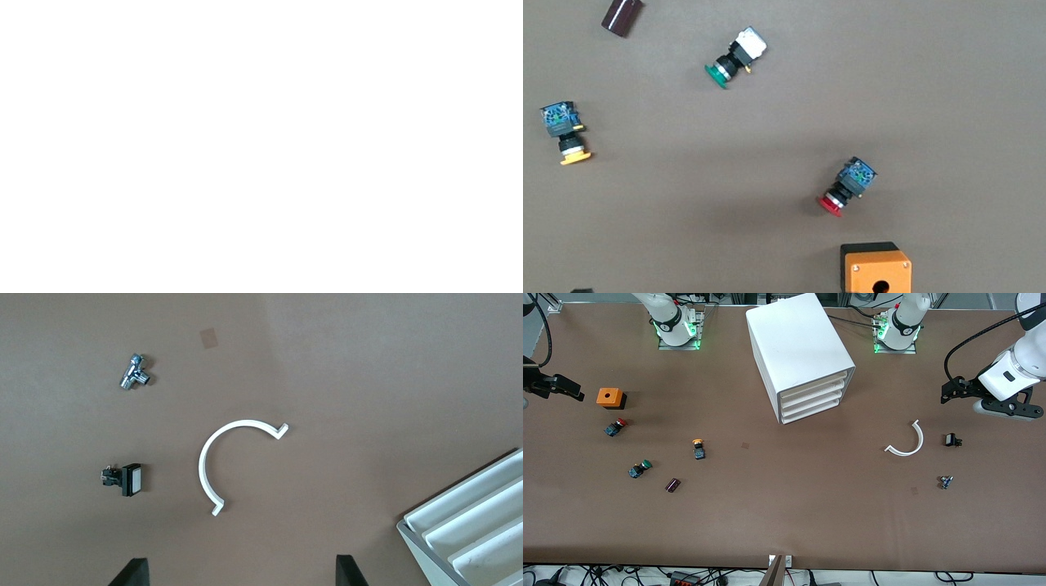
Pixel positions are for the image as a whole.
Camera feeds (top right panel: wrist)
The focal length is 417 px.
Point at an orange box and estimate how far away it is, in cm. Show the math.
Position in the image: (875, 278)
Endpoints: (844, 278), (911, 278)
Span in pixels = 911 - 844 = 67 px
Actual span ≈ 8.4 cm
Distance from the camera = focal length · actual span / span in pixels = 417 · 8.4 / 67 = 52.3 cm
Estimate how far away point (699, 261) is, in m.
0.587
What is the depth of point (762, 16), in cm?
52.7
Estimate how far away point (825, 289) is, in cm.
59.5
